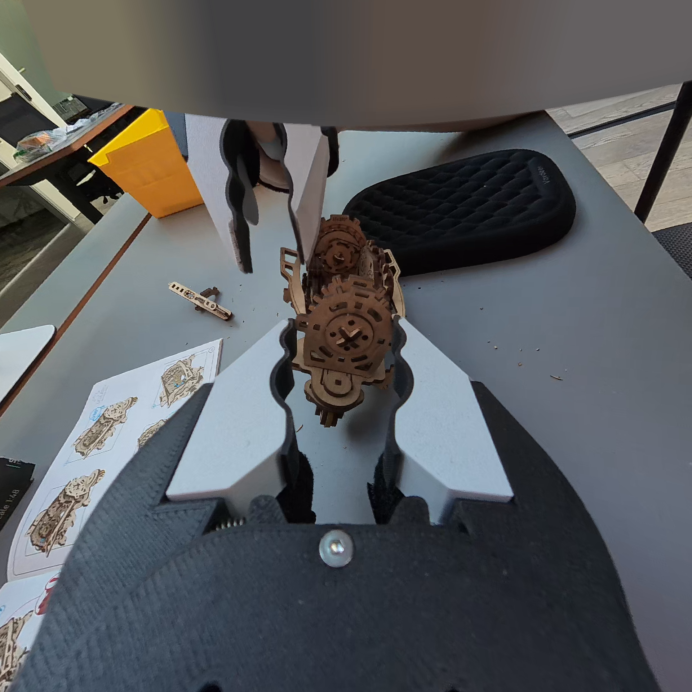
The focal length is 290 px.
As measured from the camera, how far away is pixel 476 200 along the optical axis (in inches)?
9.02

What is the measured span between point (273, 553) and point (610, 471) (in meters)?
0.152

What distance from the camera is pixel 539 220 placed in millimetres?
196

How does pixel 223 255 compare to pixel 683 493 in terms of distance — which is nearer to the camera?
pixel 683 493

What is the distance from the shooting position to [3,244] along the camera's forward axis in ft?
13.075

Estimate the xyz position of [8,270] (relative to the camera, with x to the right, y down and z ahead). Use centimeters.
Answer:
(-400.3, -89.1, 344.4)

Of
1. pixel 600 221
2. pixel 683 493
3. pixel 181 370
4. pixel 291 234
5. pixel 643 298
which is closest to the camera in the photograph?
pixel 683 493

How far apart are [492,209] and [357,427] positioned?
0.188 meters

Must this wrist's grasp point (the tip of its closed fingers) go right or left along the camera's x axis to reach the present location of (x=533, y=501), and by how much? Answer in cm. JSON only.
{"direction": "right", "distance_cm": 4.0}

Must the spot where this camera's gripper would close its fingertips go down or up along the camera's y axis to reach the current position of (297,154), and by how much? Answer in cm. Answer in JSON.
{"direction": "up", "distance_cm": 8.4}

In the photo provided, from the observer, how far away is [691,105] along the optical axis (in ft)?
1.702

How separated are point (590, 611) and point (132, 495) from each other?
0.087 metres

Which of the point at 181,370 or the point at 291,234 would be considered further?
the point at 291,234

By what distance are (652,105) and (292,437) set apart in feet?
7.446

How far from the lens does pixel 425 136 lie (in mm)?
354

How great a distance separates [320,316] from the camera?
0.137 meters

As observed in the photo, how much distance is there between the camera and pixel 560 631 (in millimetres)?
41

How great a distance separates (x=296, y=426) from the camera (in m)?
0.189

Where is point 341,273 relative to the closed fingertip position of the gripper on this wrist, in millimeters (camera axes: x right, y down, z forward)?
(-2, -32, 31)

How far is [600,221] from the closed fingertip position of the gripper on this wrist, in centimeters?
20.0

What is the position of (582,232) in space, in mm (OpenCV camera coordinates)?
(165, -79, 203)

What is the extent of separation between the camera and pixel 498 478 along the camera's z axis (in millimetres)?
65

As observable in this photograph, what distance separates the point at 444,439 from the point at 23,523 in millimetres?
298

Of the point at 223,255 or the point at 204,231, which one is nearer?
the point at 223,255

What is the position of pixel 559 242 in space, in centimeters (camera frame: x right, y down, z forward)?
(15.0, -7.3, 20.5)

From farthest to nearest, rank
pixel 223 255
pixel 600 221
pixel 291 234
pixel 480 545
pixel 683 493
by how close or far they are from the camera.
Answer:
pixel 223 255 > pixel 291 234 > pixel 600 221 > pixel 683 493 > pixel 480 545

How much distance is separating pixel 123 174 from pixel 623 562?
2.048ft
